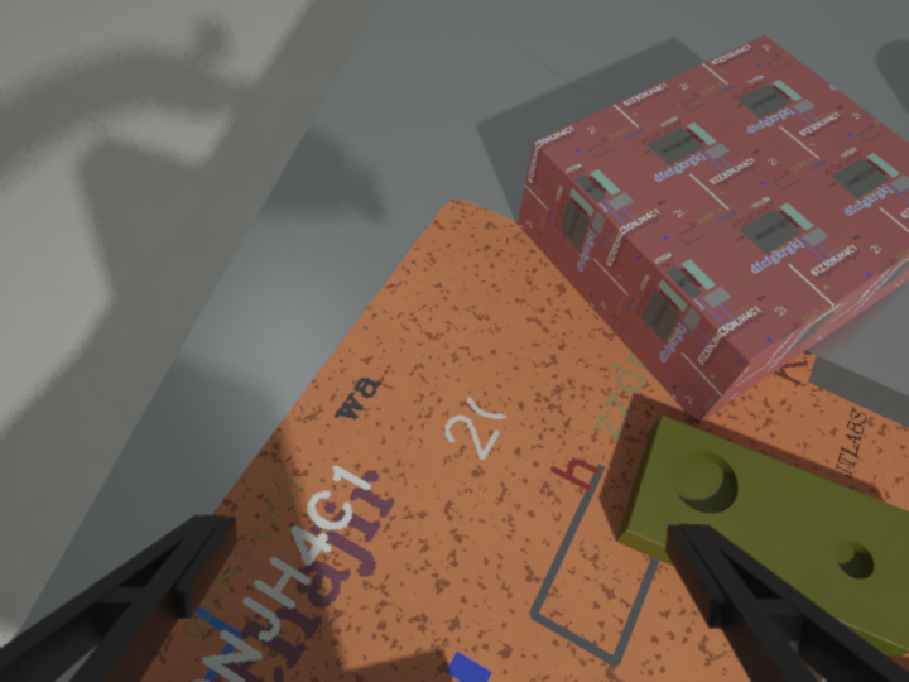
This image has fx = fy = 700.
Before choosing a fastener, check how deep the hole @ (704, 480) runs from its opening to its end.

0.007 m

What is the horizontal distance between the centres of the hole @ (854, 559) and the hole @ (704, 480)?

0.060 m

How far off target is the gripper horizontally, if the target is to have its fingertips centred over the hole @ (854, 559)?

0.161 m

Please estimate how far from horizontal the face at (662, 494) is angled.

0°

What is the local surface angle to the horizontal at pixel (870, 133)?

0°

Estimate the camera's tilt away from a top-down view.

31°

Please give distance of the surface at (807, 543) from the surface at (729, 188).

0.147 m

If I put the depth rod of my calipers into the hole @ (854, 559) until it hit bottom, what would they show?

0.007 m

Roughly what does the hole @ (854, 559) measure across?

0.014 m

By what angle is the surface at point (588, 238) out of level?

90°

